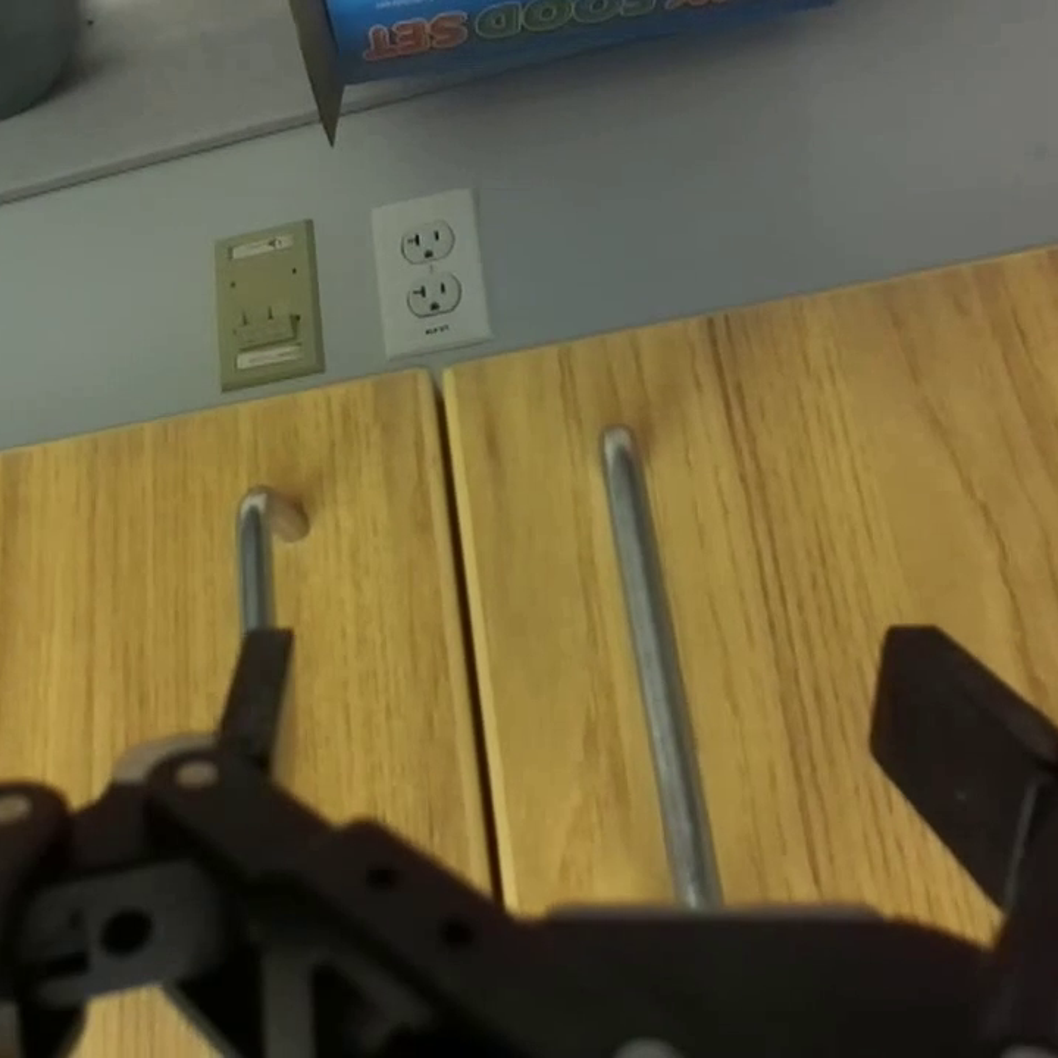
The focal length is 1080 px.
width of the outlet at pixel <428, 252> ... 6 centimetres.
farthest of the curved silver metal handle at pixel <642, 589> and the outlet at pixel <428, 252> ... The outlet.
